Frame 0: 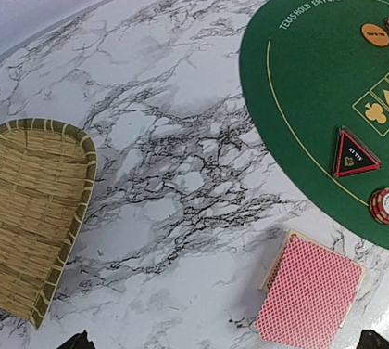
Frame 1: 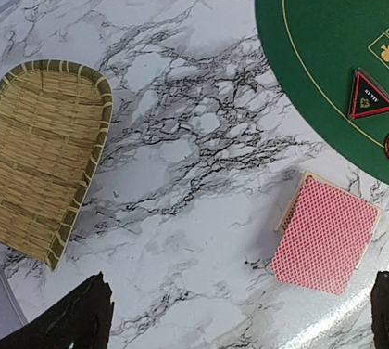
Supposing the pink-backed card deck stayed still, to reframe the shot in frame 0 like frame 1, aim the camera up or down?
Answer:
Down.
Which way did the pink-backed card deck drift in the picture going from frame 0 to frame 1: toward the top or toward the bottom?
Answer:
Toward the top.
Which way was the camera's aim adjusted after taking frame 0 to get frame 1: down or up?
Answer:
Down.
